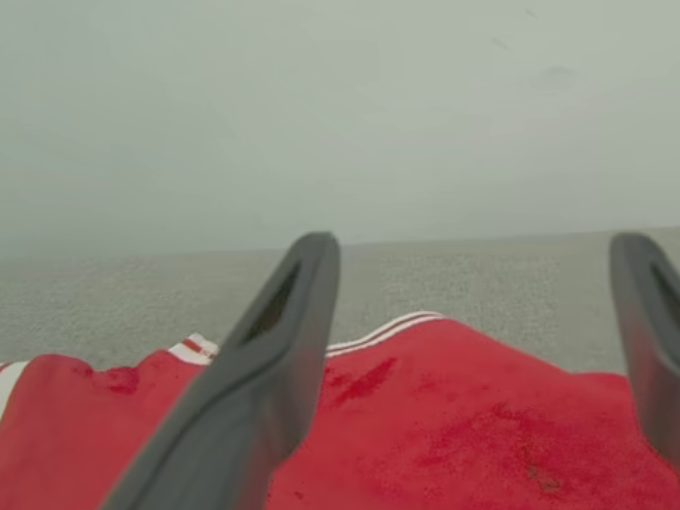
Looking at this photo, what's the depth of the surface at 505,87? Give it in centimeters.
55.2
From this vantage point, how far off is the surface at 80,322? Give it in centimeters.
40.8
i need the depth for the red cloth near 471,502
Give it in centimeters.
24.5
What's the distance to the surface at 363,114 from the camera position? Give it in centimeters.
57.8
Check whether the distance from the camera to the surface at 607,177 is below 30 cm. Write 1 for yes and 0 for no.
0
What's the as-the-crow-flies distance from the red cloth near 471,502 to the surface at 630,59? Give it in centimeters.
42.4
